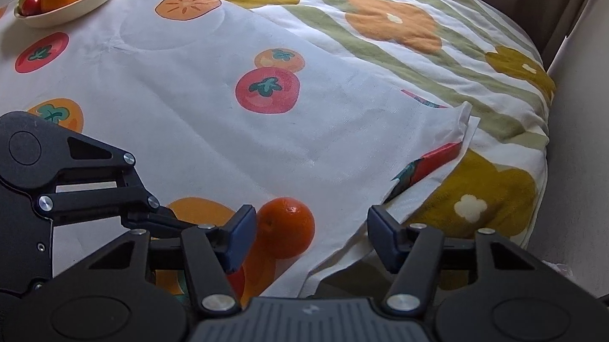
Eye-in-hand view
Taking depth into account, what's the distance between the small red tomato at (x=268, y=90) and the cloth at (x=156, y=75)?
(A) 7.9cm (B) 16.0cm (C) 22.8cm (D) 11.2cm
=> D
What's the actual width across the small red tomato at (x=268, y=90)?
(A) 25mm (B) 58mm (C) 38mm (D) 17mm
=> B
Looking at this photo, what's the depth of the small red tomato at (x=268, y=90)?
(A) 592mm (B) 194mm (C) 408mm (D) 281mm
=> D
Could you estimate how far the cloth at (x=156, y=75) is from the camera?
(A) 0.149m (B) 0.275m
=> B
